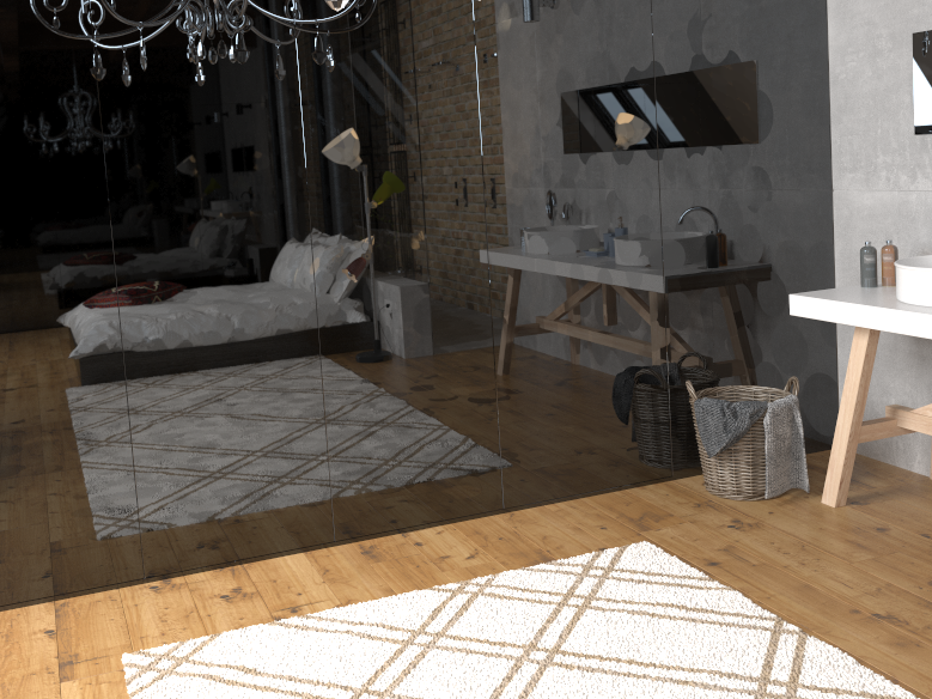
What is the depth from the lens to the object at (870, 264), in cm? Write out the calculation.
Edge pixels: (867, 241), (868, 287)
True span across the line of sight ≈ 17.1 cm
Span in pixels = √((868 − 867)² + (287 − 241)²) = 46 px
Focal length ≈ 1060 px
Distance from the camera = focal length × true span ÷ span in pixels = 1060 × 17.1 ÷ 46 = 394.0 cm
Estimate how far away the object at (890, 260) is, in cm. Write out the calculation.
Edge pixels: (889, 239), (889, 286)
True span across the line of sight ≈ 17.2 cm
Span in pixels = 286 − 239 = 47 px
Distance from the camera = focal length × true span ÷ span in pixels = 1060 × 17.2 ÷ 47 = 387.9 cm
